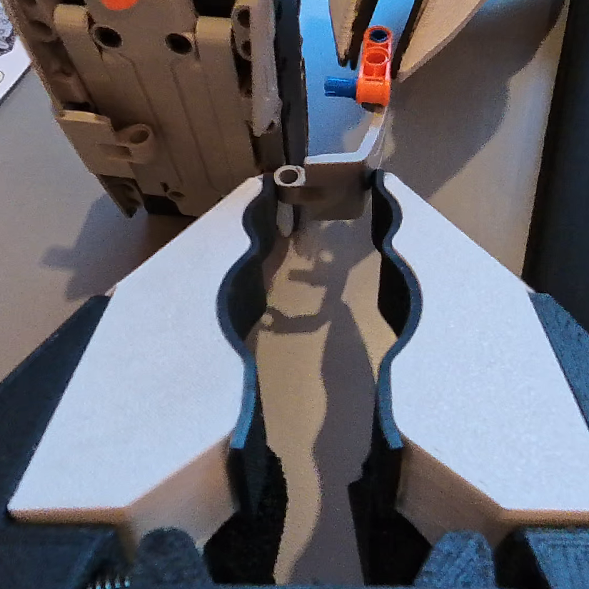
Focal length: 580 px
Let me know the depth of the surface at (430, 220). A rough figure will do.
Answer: It's 11 centimeters away.
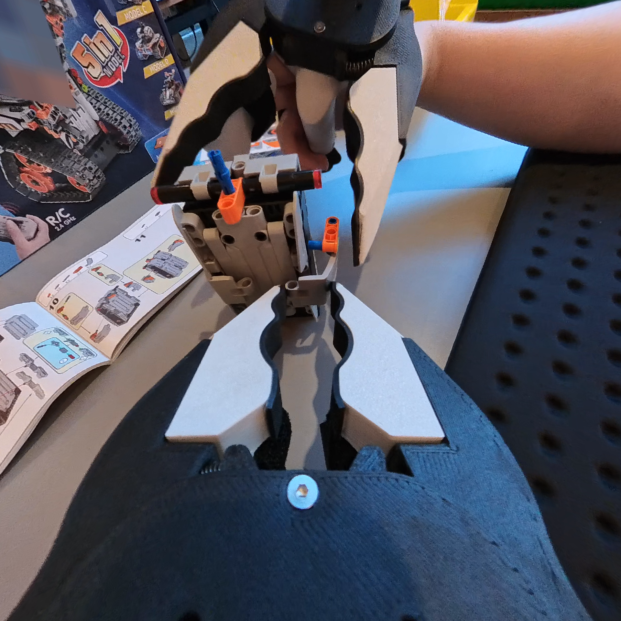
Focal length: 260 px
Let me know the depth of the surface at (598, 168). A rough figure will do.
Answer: It's 23 centimeters away.
